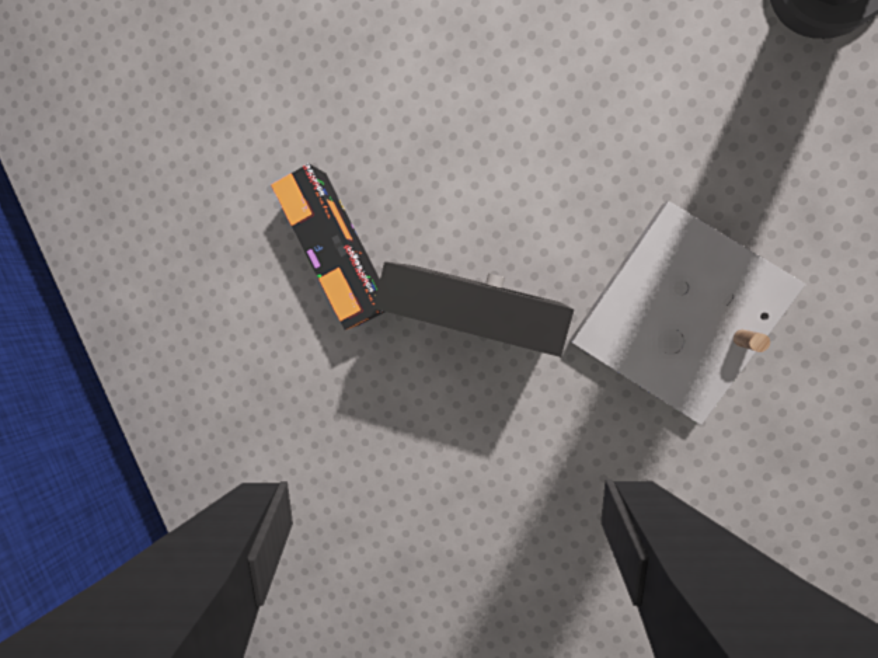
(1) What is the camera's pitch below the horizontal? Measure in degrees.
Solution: 81°
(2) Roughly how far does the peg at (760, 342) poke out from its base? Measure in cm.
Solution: 3.3 centimetres
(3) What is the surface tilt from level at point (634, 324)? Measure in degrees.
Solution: 0°
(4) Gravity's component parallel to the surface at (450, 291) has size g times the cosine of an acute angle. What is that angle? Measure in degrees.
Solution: 90°
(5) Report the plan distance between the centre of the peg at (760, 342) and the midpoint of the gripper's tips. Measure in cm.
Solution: 20.2 centimetres
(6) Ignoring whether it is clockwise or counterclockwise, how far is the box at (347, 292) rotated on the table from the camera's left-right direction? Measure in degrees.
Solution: 63°
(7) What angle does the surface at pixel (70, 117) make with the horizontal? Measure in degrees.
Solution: 0°
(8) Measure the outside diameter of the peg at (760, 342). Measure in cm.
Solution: 1.5 centimetres
